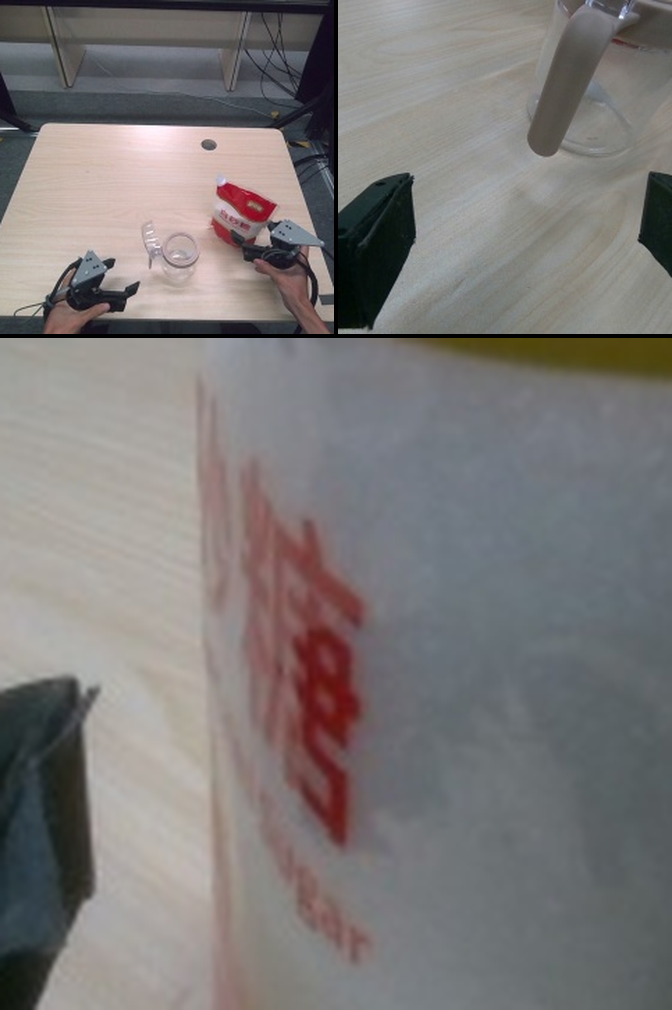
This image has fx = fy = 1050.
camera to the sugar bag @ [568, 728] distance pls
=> 56 mm
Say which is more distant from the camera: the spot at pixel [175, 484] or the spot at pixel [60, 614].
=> the spot at pixel [175, 484]
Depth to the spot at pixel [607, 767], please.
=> 56 mm
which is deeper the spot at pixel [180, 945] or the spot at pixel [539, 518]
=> the spot at pixel [180, 945]
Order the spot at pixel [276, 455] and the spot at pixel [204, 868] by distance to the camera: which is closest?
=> the spot at pixel [276, 455]
